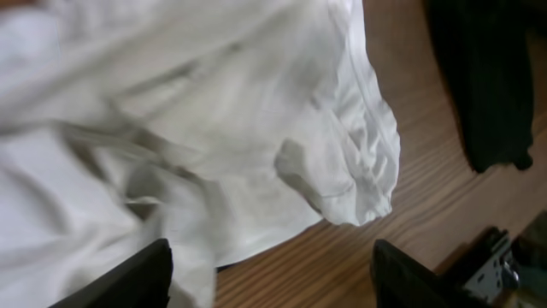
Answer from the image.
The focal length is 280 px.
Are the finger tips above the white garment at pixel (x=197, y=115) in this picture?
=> no
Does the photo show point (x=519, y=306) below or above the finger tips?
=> below
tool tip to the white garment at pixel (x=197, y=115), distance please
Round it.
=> about 5 in
